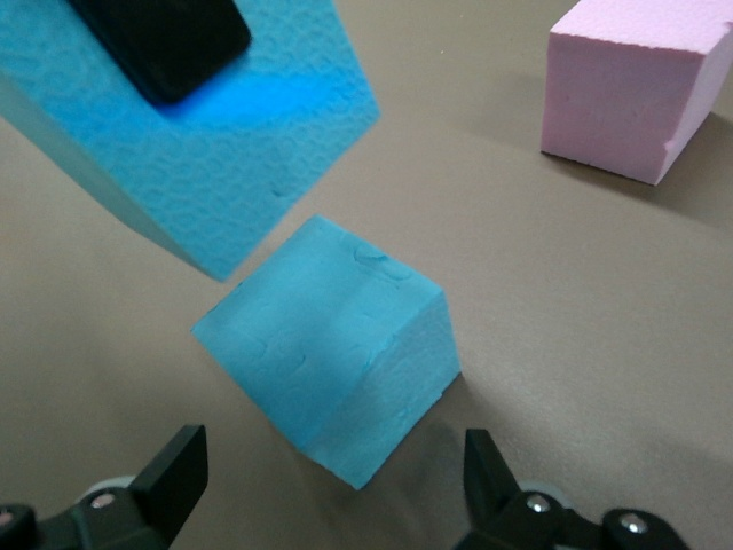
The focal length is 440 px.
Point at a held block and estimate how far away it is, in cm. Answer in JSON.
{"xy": [229, 149], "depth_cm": 10.7}
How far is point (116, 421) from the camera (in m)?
0.21
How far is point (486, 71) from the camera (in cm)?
29.4
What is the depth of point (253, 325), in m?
0.14
